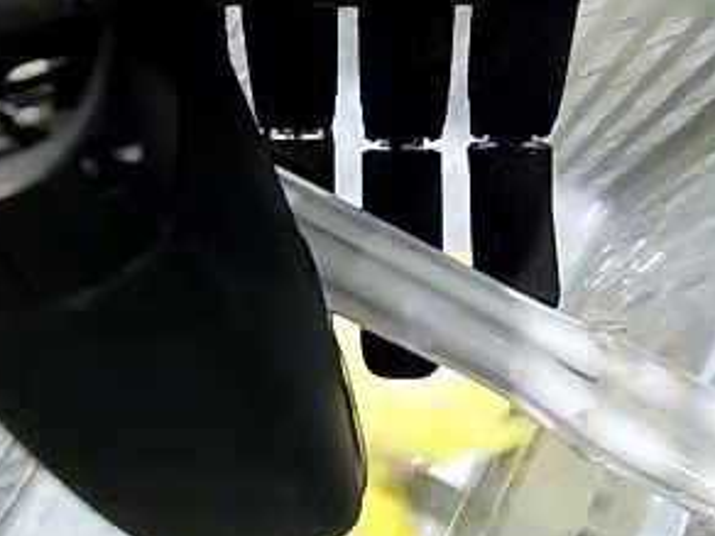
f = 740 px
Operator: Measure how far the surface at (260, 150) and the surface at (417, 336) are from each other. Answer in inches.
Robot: 2.3 inches
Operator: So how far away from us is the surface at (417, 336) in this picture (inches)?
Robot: 4.9 inches
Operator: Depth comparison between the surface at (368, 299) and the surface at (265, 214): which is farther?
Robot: The surface at (368, 299)
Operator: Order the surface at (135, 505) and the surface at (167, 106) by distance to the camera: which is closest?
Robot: The surface at (167, 106)
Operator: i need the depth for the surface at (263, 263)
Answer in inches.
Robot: 2.8 inches
